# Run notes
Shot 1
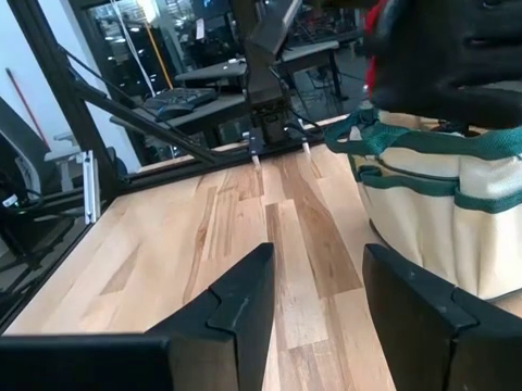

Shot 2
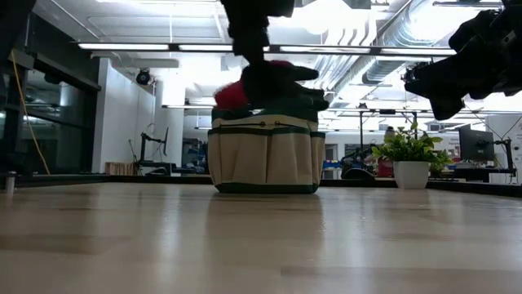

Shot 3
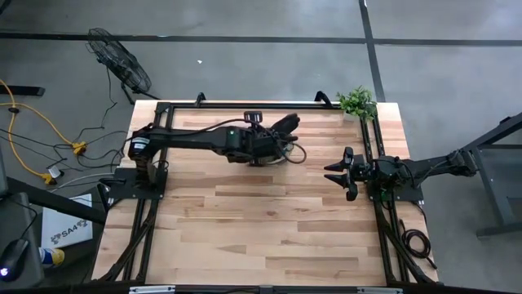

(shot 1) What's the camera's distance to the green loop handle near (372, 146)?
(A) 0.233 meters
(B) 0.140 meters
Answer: A
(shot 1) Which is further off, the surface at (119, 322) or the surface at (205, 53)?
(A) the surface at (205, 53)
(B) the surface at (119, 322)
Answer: A
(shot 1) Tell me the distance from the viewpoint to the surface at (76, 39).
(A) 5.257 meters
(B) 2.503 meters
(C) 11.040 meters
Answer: B
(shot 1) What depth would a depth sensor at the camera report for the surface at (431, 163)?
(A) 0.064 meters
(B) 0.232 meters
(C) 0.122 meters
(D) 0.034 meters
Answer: B
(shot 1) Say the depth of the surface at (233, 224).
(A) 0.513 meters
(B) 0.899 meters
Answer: A
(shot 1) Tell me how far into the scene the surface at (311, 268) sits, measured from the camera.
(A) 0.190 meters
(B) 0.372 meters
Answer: B
